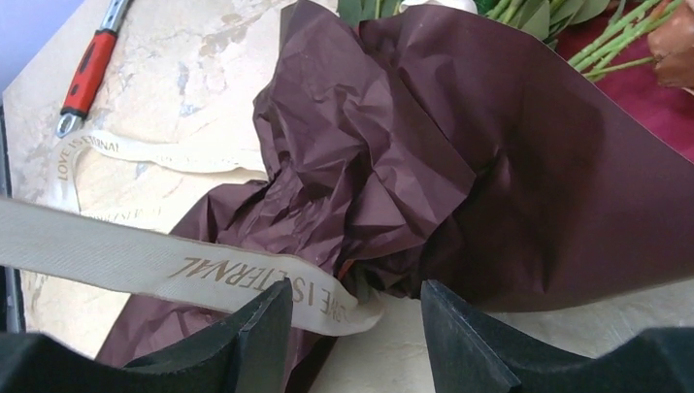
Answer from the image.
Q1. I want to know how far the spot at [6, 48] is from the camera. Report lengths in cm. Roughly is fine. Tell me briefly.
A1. Seen from the camera, the spot at [6, 48] lies at a depth of 59 centimetres.

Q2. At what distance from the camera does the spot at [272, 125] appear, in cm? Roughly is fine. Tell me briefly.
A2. The distance from the camera to the spot at [272, 125] is 22 centimetres.

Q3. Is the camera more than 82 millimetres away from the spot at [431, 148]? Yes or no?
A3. Yes

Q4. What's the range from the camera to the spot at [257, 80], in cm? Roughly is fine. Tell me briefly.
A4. The estimated depth of the spot at [257, 80] from the camera is 35 centimetres.

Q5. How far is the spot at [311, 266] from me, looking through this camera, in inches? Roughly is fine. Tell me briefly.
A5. Relative to the camera, the spot at [311, 266] sits at a depth of 7 inches.

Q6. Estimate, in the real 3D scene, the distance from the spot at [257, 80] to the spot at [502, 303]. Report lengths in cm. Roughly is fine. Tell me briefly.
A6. The distance of the spot at [257, 80] from the spot at [502, 303] is about 26 centimetres.

